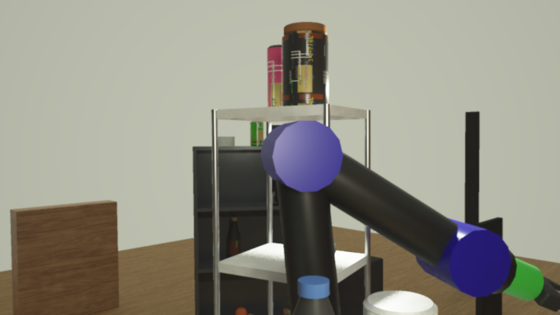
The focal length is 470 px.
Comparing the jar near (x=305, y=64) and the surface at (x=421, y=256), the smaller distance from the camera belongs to the surface at (x=421, y=256).
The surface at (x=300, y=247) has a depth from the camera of 0.62 meters.
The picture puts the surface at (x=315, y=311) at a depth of 0.43 meters.
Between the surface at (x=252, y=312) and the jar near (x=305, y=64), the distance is 1.97 meters.
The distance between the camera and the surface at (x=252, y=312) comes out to 2.51 meters.
